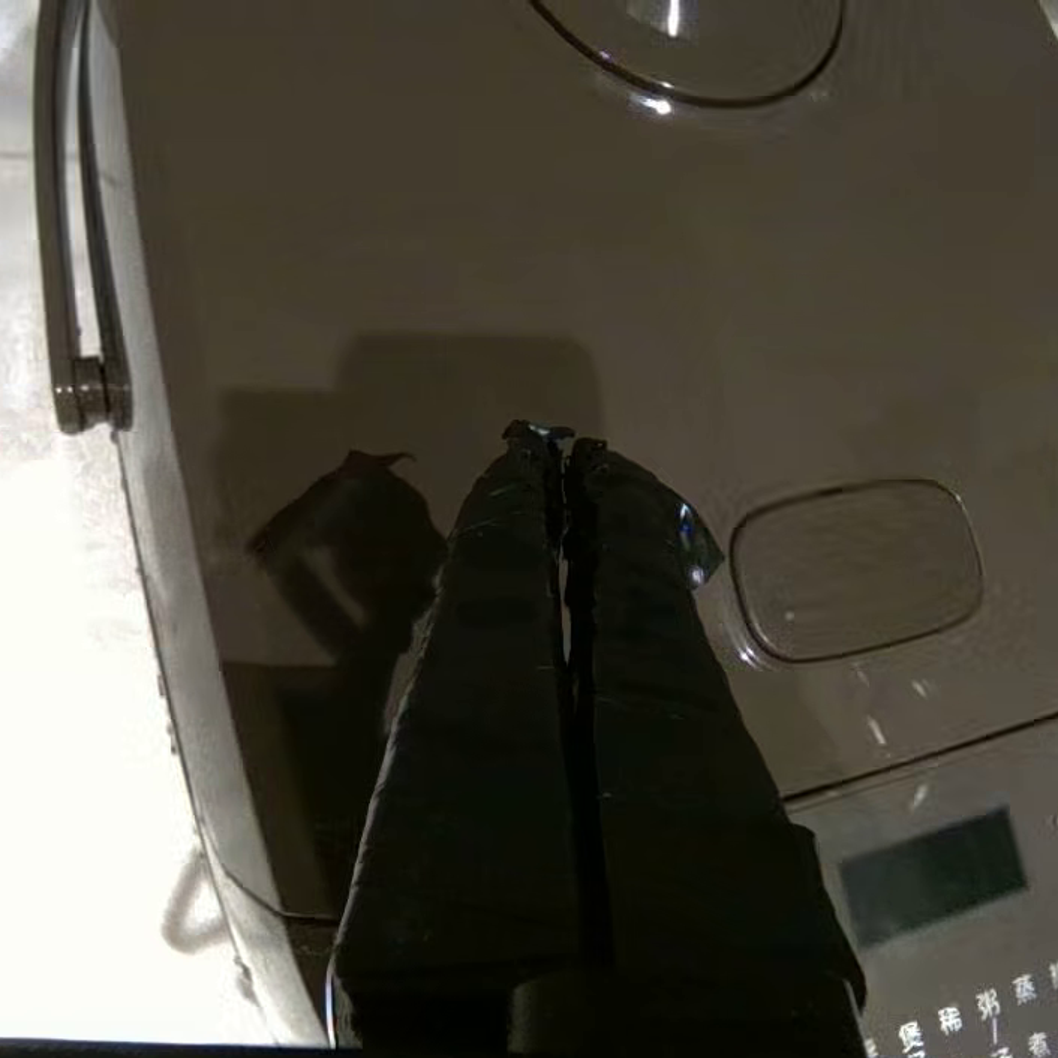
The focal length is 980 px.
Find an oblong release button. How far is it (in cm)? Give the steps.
Position in the image: (856, 568)
Opposite edges: (838, 487), (874, 649)
Size in the image = √((874 - 838)² + (649 - 487)²) = 166 px
Actual size ≈ 3.1 cm
Depth = focal length · actual size / size in the image = 980 · 3.1 / 166 = 18.3 cm
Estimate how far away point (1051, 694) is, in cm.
19.0
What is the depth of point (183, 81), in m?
0.18
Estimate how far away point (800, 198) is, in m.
0.20
